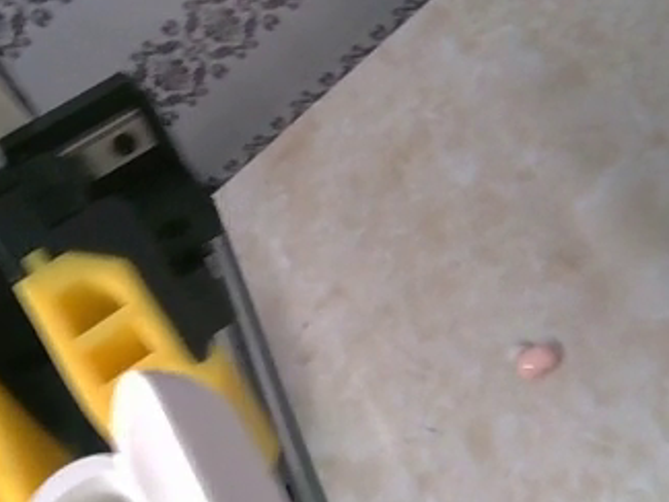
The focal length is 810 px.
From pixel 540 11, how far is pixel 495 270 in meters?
0.20

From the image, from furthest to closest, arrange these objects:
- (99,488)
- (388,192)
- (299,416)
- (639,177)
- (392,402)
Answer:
(388,192) → (299,416) → (392,402) → (639,177) → (99,488)

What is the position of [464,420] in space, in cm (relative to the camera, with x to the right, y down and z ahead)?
(7.1, 9.3, 44.1)

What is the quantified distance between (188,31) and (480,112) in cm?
26.0

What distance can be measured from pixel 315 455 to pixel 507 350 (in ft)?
0.45

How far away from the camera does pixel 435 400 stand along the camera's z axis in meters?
0.46

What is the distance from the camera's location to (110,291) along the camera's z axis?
150 mm

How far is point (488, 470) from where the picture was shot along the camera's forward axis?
418 millimetres

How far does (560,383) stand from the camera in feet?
1.36

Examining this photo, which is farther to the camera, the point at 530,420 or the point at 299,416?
the point at 299,416

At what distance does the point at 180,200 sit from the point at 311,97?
0.57 metres

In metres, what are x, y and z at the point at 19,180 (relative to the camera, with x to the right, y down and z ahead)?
(-0.064, -0.014, 0.166)

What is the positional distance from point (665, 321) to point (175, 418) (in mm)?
345

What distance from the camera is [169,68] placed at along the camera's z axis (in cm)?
67.9

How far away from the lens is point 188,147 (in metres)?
0.73

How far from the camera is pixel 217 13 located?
26.04 inches

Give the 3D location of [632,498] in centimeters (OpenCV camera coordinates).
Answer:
(13.8, 11.5, 36.8)

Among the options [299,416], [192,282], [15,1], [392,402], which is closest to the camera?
[192,282]

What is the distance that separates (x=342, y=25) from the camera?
70.5 centimetres

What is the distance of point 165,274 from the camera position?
0.15 m

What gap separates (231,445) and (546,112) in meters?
0.44

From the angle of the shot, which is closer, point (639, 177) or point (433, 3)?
point (639, 177)
